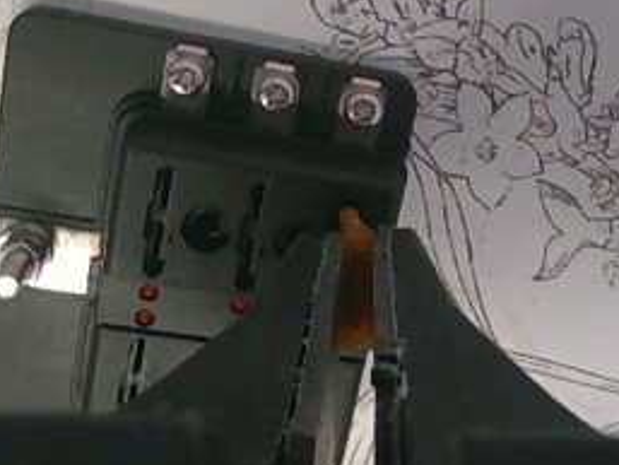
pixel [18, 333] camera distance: 17.6 cm
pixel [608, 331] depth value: 18.7 cm
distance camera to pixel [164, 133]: 15.4 cm
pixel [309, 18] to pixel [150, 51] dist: 2.8 cm
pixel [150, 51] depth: 15.9 cm
